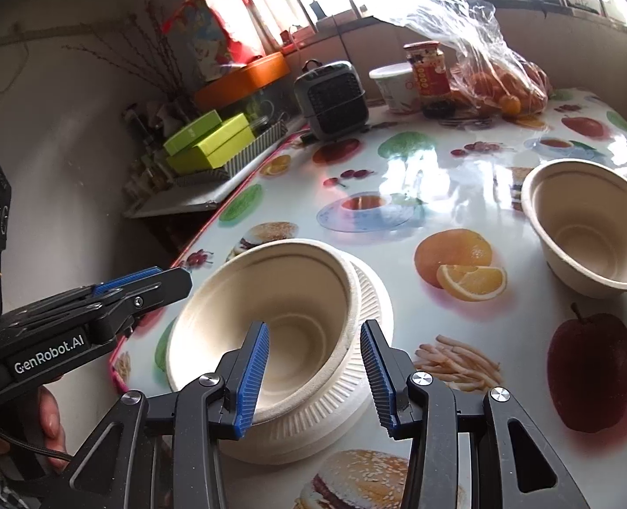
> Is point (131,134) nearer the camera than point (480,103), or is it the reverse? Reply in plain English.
Point (480,103), it seems.
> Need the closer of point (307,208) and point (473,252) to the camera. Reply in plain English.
That would be point (473,252).
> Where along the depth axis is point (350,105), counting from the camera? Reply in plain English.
16.6 in.
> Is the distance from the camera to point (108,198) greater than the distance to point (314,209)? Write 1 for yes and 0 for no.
1
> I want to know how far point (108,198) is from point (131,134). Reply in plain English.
Close to 11.6 in.
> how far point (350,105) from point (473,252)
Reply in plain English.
Roughly 14.0 in.
